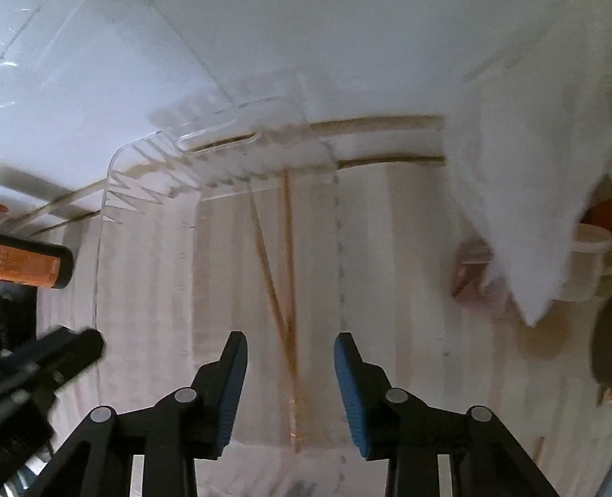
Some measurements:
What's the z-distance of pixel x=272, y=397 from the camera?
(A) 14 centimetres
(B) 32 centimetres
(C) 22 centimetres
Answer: (C) 22 centimetres
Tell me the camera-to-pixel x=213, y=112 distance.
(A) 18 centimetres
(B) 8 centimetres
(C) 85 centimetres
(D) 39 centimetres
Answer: (A) 18 centimetres
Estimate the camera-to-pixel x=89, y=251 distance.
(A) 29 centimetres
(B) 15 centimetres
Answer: (A) 29 centimetres
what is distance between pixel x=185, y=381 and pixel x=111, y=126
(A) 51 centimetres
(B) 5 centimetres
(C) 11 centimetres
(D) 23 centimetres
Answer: (D) 23 centimetres
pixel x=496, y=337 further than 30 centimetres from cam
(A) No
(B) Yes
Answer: (A) No
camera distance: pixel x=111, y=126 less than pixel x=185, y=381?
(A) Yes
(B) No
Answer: (A) Yes
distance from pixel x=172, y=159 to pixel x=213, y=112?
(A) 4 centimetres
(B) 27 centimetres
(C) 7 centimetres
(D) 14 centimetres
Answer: (C) 7 centimetres
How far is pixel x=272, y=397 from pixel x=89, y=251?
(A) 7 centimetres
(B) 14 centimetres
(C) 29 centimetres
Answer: (C) 29 centimetres
